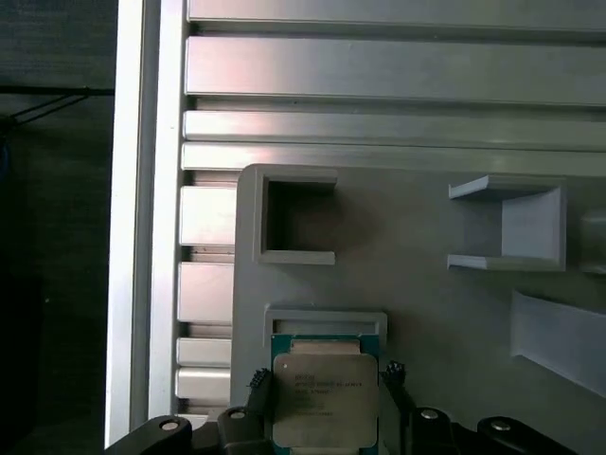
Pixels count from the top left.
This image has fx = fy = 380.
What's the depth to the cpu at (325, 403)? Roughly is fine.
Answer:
In camera coordinates, the cpu at (325, 403) has a depth of 6 in.
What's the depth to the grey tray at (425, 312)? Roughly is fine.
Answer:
In camera coordinates, the grey tray at (425, 312) has a depth of 7 in.
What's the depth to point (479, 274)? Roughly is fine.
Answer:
In camera coordinates, point (479, 274) has a depth of 7 in.
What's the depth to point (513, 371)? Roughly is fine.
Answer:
In camera coordinates, point (513, 371) has a depth of 7 in.
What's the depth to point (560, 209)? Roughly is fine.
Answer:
In camera coordinates, point (560, 209) has a depth of 6 in.
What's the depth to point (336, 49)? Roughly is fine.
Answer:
In camera coordinates, point (336, 49) has a depth of 8 in.
